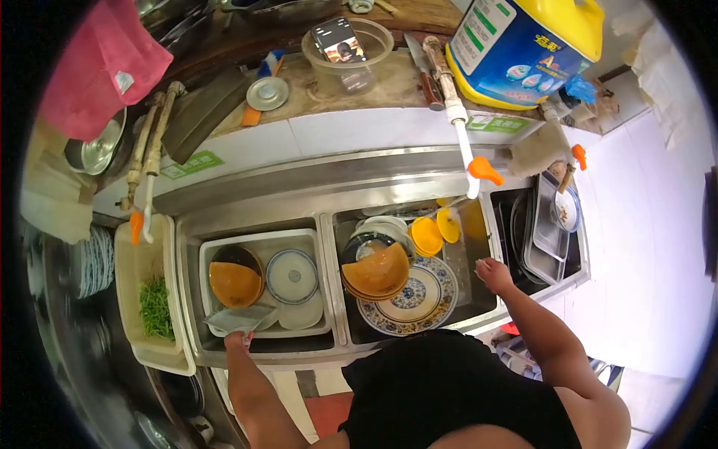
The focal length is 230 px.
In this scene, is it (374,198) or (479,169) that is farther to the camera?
(374,198)

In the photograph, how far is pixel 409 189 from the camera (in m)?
0.704

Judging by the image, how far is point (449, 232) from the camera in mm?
865

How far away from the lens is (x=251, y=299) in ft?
2.253

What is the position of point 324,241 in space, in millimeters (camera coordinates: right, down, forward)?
(-138, 53, 666)

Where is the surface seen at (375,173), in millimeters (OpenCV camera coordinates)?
(14, -142, 656)

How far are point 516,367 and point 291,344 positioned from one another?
133.0cm

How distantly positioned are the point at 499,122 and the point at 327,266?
617 millimetres

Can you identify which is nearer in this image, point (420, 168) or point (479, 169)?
point (479, 169)

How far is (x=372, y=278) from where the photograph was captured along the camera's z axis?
0.800 meters

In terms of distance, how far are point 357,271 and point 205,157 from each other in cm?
62.2

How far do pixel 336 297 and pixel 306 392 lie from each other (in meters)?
1.058

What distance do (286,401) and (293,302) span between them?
3.472 ft

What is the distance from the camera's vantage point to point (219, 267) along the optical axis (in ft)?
2.242

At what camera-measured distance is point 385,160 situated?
1.992 ft

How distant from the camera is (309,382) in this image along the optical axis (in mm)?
1148

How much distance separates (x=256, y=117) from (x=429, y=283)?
0.727 meters

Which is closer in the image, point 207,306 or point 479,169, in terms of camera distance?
point 479,169

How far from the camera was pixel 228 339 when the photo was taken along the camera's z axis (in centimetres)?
50.3

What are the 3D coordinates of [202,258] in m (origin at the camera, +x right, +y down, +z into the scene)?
(-0.621, 0.130, 0.673)

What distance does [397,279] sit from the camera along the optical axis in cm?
79.1
